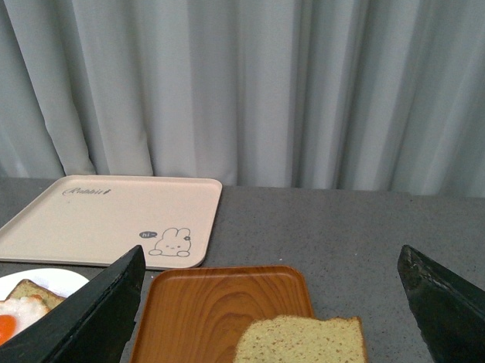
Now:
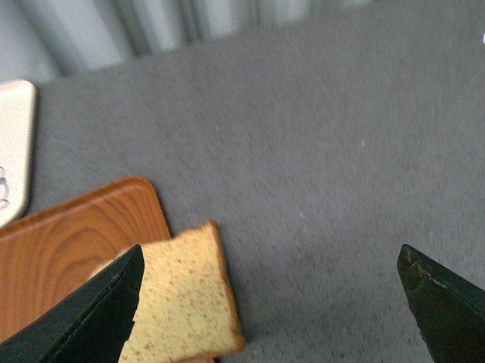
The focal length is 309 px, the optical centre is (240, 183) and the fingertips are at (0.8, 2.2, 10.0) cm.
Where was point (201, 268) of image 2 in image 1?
[347, 351]
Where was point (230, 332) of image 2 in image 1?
out of view
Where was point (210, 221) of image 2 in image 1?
[357, 316]
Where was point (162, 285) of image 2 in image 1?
[312, 353]
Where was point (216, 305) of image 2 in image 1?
out of view
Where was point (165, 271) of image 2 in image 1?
[315, 343]
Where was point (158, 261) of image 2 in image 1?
[310, 333]
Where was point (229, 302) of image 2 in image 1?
out of view
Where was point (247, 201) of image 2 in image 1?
[380, 318]
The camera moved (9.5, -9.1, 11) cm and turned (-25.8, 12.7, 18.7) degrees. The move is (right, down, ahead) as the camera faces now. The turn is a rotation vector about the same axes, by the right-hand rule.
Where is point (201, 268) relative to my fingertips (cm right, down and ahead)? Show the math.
Same point in image 1: (347, 351)
Lens distortion: small
Corrected for the turn = (347, 351) rotated by (25.8, -12.7, -18.7) degrees = (288, 170)
Disparity in y = 170 - 268 = -98 px
Pixels from centre = 170 - 183 = -13 px
Depth = (focal length * move down - pixels from centre * move ahead) / disparity = (309 * (-9.1) - (-13) * 11) / (-98) = (-2811.9 - (-143)) / (-98) = -2668.9 / (-98) = 27.2 cm
Right of the camera = (x - centre x) * depth / focal length = (201 - 240) * 27.2 / 309 = -3.4 cm
Down from the camera = (y - centre y) * depth / focal length = (268 - 183) * 27.2 / 309 = 7.5 cm
Offset = (right, down, depth) - fingertips = (-3.4, 7.5, 27.2) - (0.8, 2.2, 10.0) = (-4.2, 5.3, 17.2) cm
Between the fingers? no
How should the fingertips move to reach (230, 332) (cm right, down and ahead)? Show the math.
Same point in image 1: out of view, so can't triangulate
Depth by eye: about 24.5 cm
Right of the camera = (x - centre x) * depth / focal length = (230 - 240) * 24.5 / 309 = -0.8 cm
Down from the camera = (y - centre y) * depth / focal length = (332 - 183) * 24.5 / 309 = 11.8 cm
Offset = (right, down, depth) - fingertips = (-0.8, 11.8, 24.5) - (0.8, 2.2, 10.0) = (-1.6, 9.6, 14.5) cm
Between the fingers? no
